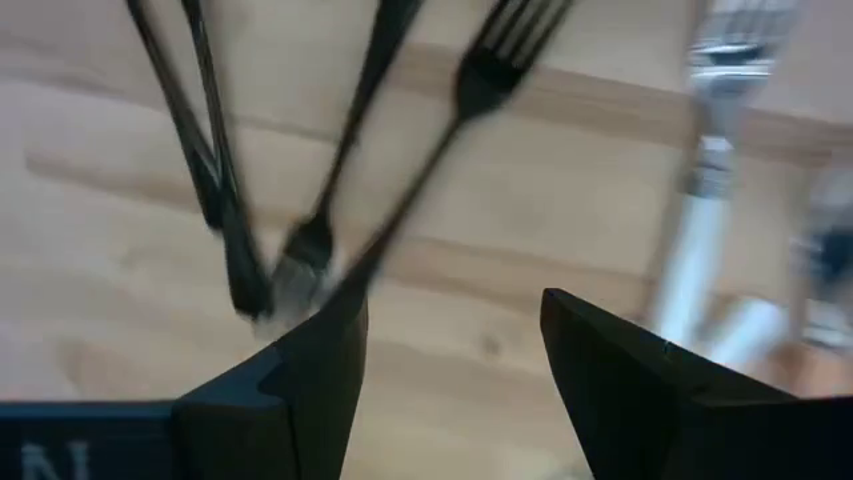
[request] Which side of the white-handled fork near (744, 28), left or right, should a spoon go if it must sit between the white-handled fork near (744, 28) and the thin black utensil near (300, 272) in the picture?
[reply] left
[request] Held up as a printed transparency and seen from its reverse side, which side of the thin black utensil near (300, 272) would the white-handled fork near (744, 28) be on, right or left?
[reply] left
